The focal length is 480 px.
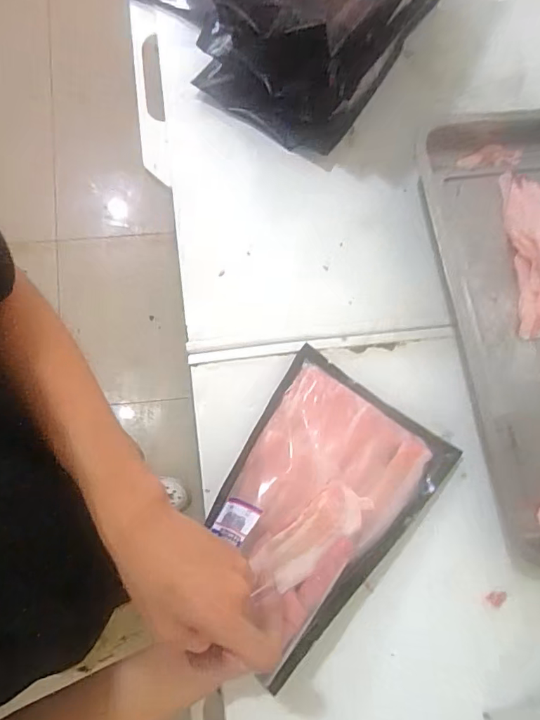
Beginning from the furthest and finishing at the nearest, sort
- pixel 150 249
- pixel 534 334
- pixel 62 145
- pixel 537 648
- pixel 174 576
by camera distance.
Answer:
pixel 62 145
pixel 150 249
pixel 534 334
pixel 537 648
pixel 174 576

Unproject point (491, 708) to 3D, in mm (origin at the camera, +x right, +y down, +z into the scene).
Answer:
(211, 339, 464)

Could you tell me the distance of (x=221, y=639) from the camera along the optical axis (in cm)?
31.2

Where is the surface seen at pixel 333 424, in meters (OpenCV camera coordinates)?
(0.061, 0.070, 0.502)

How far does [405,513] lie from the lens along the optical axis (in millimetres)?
490

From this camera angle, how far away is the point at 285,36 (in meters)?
0.540

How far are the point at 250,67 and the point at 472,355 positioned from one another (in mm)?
412

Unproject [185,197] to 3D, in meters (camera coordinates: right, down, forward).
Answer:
(-0.108, -0.194, 0.601)

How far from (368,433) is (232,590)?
230 millimetres

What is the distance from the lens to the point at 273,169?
24.33 inches

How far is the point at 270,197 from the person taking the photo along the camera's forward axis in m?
0.607

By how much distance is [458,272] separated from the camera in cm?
59.9

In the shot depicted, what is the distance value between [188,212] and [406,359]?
30.9 cm

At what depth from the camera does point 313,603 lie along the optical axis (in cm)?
41.8

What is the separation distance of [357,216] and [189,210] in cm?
20.2

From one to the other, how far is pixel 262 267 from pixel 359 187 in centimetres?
15.8

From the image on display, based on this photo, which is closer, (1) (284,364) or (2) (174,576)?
(2) (174,576)

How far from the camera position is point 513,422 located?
551mm

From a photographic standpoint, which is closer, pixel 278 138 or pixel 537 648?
pixel 537 648

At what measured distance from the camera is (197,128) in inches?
24.82

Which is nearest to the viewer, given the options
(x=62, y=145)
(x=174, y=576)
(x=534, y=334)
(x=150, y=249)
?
(x=174, y=576)

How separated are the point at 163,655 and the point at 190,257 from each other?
422mm
